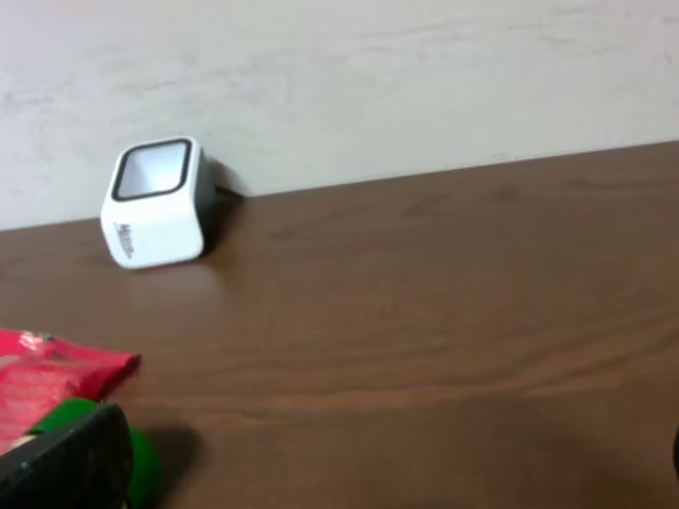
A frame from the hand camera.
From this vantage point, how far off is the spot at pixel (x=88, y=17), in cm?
The camera is 55.8 cm from the spot at pixel (x=88, y=17).
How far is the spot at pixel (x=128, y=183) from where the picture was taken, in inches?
Roughly 21.3 in from the viewpoint.
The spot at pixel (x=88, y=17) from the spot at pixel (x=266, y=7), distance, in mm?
It's about 177 mm.
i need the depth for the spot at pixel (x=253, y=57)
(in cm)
Its depth is about 56.2 cm.
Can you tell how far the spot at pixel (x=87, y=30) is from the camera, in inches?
The depth is 22.2 in.
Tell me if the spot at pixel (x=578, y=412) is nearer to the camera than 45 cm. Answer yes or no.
Yes
